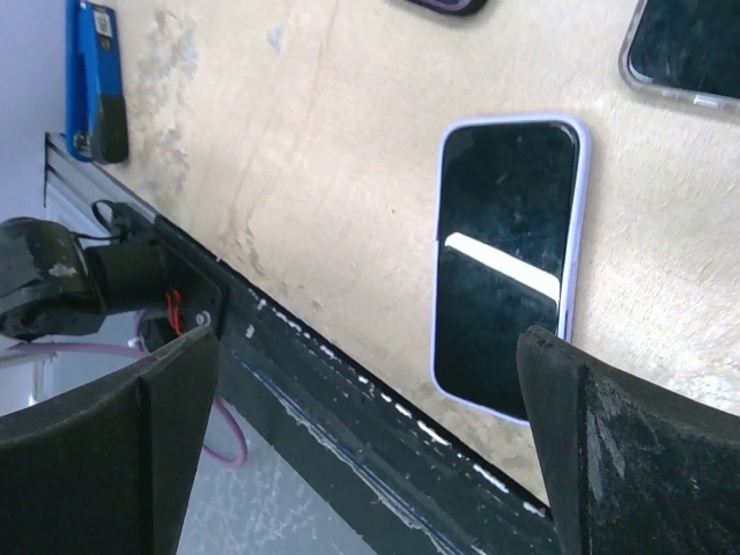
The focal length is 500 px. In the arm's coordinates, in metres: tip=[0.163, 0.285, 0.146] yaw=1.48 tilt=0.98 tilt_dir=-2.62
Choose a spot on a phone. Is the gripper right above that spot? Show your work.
Phone: pixel (512, 156)
Spot straight below the gripper: (536, 288)
Error right in the picture ~ -0.015 m
Error up in the picture ~ 0.063 m
Picture right, in the arm's axes = (cos(yaw), sin(yaw)) = (cos(1.48), sin(1.48)) = (0.091, 0.996)
Picture up, in the arm's axes = (-sin(yaw), cos(yaw)) = (-0.996, 0.091)
Move = error right * picture right + error up * picture up = -0.015 * (0.091, 0.996) + 0.063 * (-0.996, 0.091) = (-0.064, -0.009) m
Target = tip + move = (0.163, 0.285) + (-0.064, -0.009) = (0.099, 0.276) m
Length of the move = sqrt((-0.064)**2 + (-0.009)**2) = 0.065 m
Lined up (within 0.02 m)? 0.065 >= 0.02, so no
